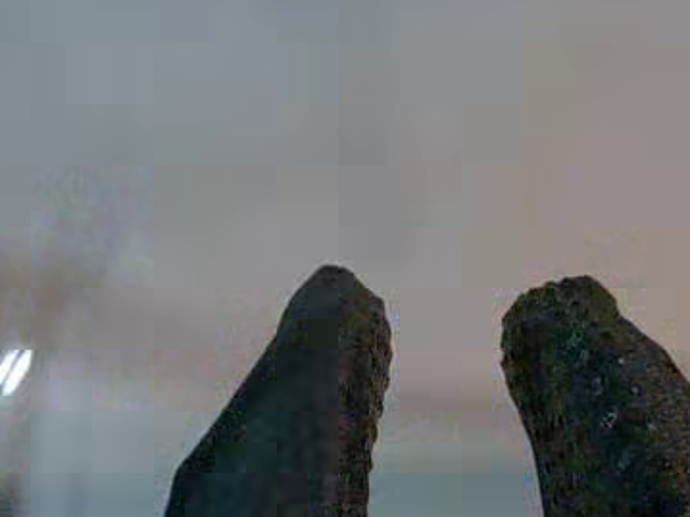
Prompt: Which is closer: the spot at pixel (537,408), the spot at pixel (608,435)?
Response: the spot at pixel (608,435)

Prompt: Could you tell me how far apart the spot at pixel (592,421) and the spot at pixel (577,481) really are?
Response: 0.007 m

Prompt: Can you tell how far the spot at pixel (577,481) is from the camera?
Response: 0.075 m

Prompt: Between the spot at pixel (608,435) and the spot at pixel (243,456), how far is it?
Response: 0.033 m

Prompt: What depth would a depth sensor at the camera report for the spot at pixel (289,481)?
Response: 0.065 m

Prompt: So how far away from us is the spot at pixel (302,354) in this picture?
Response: 0.079 m

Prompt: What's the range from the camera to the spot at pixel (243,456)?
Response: 0.068 m

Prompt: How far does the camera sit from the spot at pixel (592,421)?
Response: 0.073 m

